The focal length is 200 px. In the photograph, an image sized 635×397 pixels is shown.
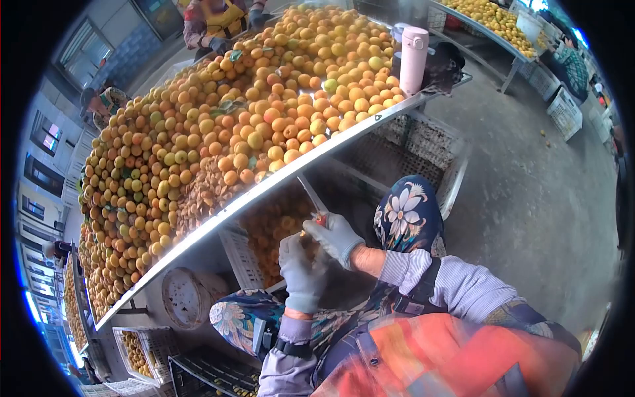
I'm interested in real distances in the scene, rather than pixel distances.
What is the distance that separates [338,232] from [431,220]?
18.4 cm

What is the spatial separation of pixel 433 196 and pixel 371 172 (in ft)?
1.751

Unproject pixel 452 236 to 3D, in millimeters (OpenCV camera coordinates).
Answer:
(572, 139, 766)

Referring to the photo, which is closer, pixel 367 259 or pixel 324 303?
pixel 367 259

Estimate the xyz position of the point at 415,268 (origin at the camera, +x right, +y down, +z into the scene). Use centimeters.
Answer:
(14.1, 9.7, 28.0)

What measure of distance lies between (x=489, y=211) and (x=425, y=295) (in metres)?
0.793

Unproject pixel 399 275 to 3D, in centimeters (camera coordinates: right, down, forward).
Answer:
(11.9, 11.1, 28.9)

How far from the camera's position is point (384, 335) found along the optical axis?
238mm

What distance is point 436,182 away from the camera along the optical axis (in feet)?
2.624

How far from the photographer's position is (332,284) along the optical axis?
0.792 metres

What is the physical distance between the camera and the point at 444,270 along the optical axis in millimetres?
258

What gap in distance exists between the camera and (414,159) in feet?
2.802

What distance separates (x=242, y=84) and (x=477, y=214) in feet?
3.674

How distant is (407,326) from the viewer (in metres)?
0.239

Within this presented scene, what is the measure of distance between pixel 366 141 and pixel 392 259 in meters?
0.719

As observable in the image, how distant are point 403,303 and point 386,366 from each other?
0.118 meters

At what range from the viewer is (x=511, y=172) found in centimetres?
75.0

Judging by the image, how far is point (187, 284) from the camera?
0.693m

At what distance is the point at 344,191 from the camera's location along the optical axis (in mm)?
804
